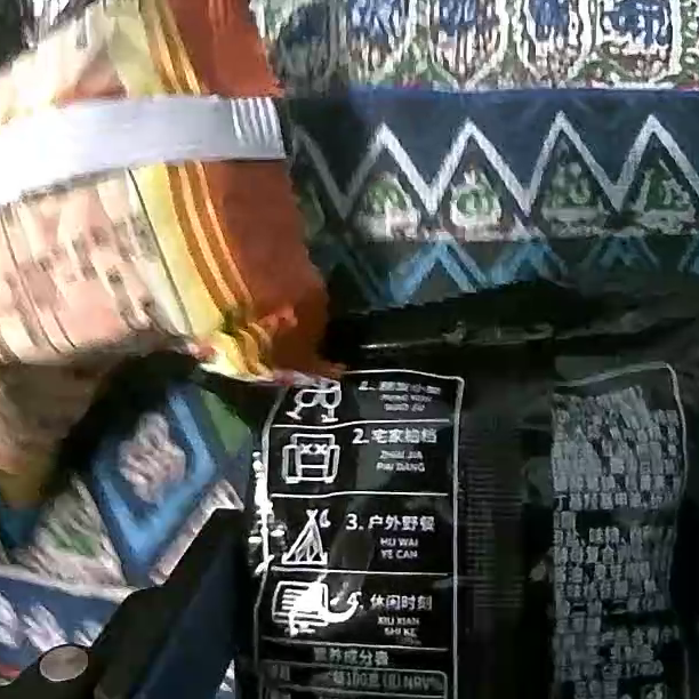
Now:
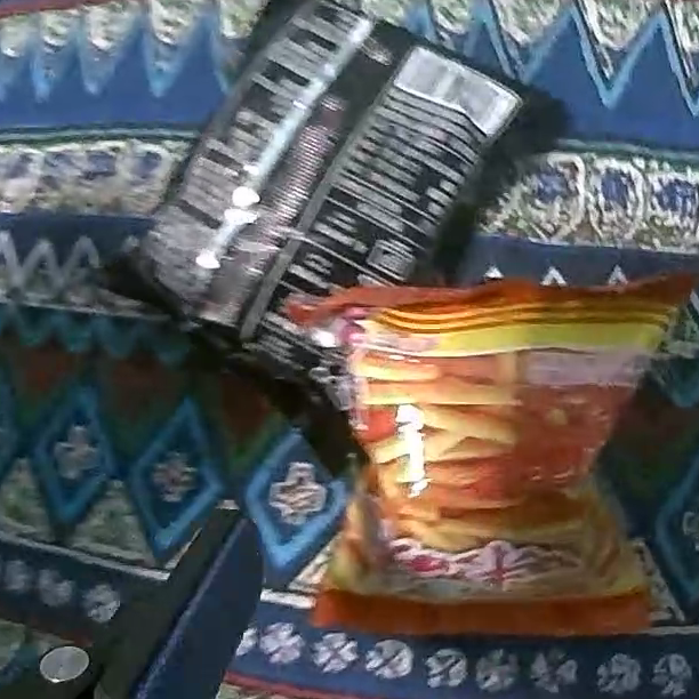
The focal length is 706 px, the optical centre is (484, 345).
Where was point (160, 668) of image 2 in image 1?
on the gripper
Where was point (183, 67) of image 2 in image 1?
out of view
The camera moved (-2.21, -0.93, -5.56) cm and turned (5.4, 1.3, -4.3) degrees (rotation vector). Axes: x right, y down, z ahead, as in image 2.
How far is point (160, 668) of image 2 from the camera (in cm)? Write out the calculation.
Match in image 1: it moves with the camera, so can't triangulate
Depth by eye: about 7.1 cm
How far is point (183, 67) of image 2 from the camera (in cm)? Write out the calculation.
Match in image 1: out of view, so can't triangulate
Depth by eye: about 19.9 cm
